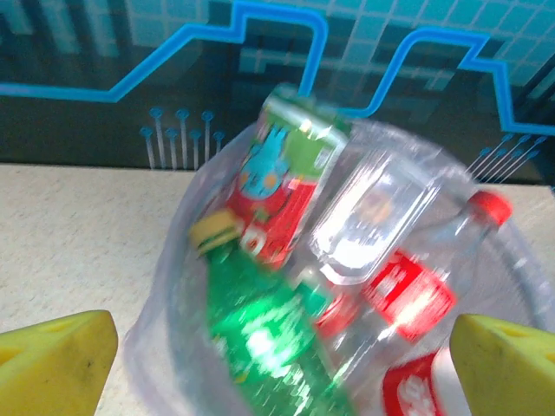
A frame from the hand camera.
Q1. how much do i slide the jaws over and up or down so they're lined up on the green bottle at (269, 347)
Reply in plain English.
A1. 7 mm left and 79 mm down to line up with the green bottle at (269, 347).

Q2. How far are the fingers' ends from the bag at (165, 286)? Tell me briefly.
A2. approx 134 mm

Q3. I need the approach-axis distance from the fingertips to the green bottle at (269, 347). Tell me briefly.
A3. I'd say 62 mm.

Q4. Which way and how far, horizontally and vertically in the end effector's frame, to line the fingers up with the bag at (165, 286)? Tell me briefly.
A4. Shift 72 mm left and 64 mm down.

